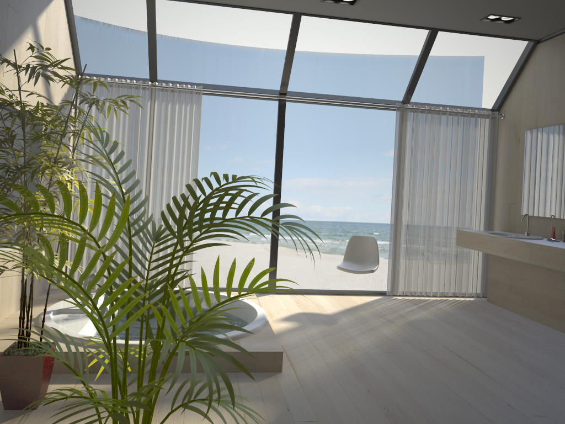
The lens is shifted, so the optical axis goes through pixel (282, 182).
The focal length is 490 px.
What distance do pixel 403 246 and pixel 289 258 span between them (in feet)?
34.2

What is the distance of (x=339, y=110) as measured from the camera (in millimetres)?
15591

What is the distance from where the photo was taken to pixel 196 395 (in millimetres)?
1401

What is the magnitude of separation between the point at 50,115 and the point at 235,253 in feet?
42.4

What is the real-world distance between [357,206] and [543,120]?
425 inches

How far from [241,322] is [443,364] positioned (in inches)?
61.4

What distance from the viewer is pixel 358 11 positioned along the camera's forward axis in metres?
4.43

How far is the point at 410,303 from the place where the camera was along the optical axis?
5031mm

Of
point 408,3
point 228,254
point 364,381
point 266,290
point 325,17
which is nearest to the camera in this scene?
point 266,290

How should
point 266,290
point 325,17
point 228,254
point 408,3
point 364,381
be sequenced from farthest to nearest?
point 228,254
point 325,17
point 408,3
point 364,381
point 266,290

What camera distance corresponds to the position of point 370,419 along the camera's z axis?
241 centimetres

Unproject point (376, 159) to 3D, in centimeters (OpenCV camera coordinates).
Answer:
(297, -72, 1549)

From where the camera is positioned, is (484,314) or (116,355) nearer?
(116,355)

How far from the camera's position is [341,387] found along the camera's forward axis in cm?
278

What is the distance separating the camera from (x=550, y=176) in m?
4.65

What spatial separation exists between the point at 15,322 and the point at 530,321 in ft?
14.2

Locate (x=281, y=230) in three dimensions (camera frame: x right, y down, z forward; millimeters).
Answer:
(-26, 1520, 15535)

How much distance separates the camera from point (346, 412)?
2.48 meters

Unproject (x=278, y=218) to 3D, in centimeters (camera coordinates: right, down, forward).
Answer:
(-1, 11, 152)

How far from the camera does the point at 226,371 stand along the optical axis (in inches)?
115

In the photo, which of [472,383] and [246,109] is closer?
[472,383]

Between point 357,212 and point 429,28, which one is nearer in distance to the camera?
point 429,28

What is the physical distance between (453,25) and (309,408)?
3.72 metres
